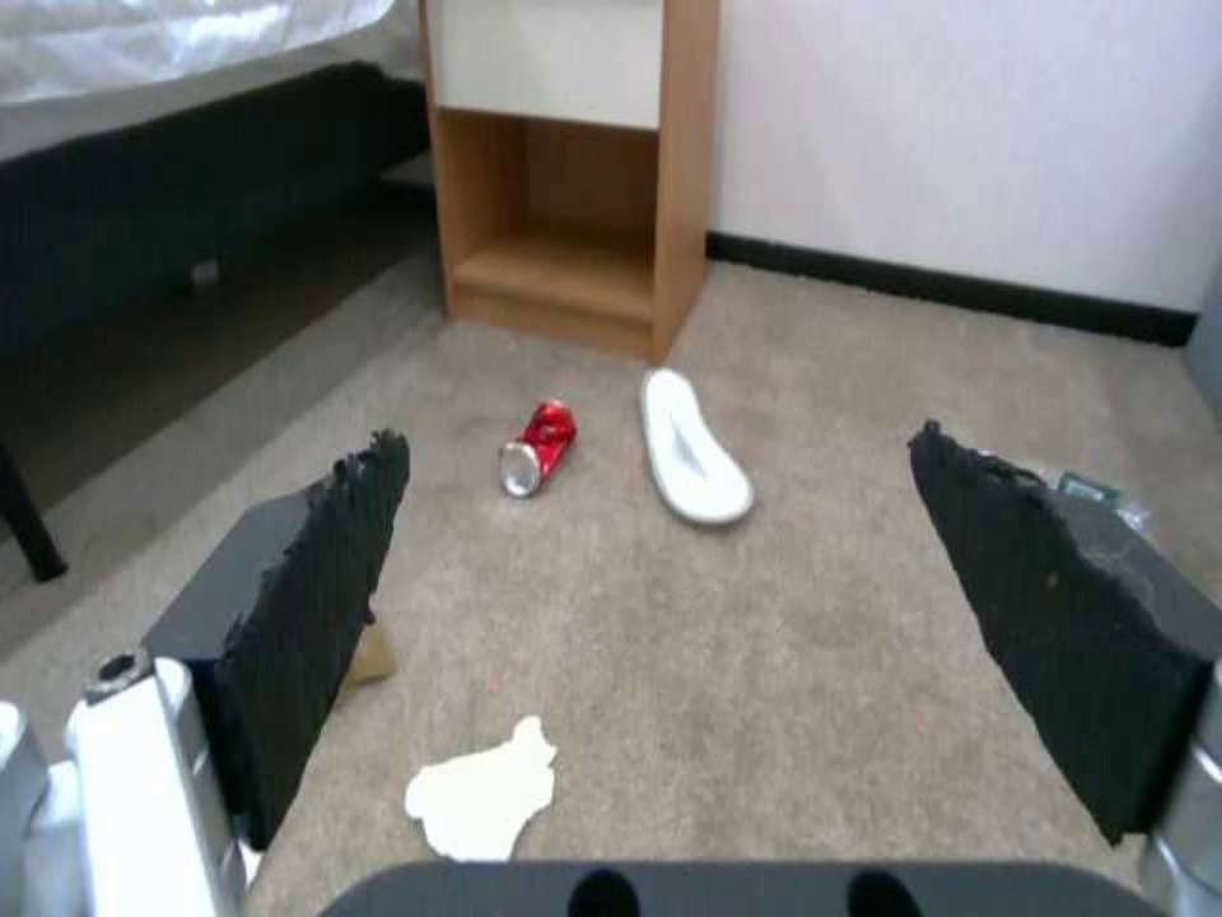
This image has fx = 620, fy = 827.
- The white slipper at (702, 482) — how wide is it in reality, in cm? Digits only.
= 8.7
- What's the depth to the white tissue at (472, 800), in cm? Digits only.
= 48.5
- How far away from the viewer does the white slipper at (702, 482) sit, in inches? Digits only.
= 29.4
